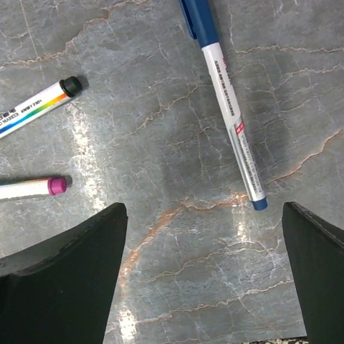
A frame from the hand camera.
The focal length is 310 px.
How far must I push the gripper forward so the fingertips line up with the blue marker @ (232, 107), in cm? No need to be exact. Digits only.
6
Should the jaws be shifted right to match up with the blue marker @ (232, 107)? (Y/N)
Y
